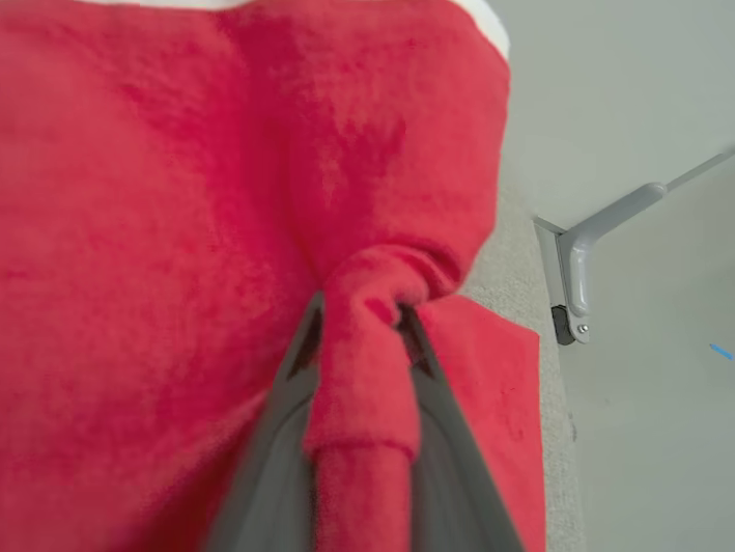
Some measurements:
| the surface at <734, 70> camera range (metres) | 0.59 |
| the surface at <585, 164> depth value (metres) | 0.73 |
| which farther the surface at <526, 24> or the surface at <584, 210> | surface at <584, 210> |
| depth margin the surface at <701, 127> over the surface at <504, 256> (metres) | 0.38 |
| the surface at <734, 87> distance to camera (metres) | 0.61 |
